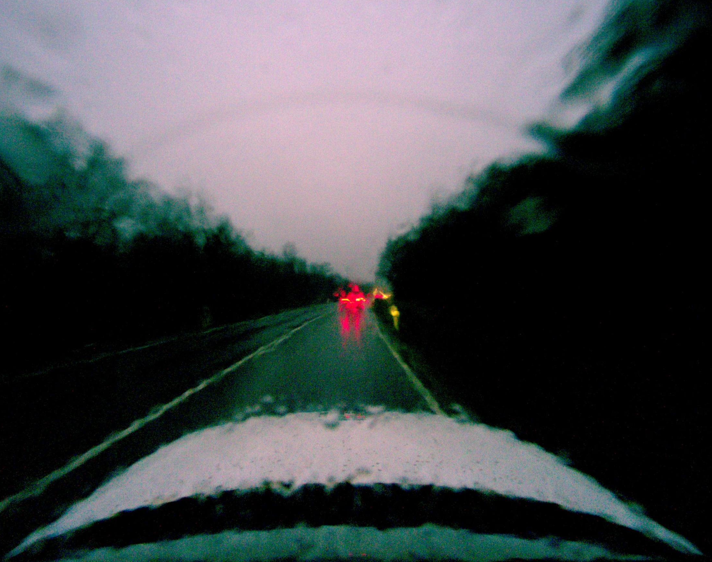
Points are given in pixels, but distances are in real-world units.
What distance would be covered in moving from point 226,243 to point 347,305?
14023 mm

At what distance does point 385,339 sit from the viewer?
1058 centimetres

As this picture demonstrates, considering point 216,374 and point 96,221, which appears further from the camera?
point 96,221

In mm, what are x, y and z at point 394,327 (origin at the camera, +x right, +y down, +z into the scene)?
(1769, 2130, 14631)

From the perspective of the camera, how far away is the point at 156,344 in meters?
9.86

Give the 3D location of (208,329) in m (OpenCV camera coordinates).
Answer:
(-7.07, 2.27, 14.66)

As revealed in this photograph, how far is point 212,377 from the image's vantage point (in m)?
5.64

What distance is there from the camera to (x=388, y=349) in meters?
8.84

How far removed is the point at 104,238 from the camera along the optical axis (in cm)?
2375

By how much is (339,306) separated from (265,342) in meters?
20.9

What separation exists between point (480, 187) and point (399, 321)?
10.4 metres

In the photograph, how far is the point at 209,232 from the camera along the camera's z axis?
31790 millimetres

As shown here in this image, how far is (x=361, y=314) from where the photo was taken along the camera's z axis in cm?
2995

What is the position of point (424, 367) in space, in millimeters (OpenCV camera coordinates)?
(1500, 1887, 6896)

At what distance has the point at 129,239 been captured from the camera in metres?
22.1

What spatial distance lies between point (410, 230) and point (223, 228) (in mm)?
19159

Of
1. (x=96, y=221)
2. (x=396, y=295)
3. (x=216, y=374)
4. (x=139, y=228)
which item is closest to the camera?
(x=216, y=374)

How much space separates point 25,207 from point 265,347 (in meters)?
11.4

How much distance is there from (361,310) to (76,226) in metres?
22.3

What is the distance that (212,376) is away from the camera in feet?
18.7

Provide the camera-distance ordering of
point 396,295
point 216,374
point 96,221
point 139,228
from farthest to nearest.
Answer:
1. point 139,228
2. point 96,221
3. point 396,295
4. point 216,374

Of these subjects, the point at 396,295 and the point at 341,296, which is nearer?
the point at 396,295
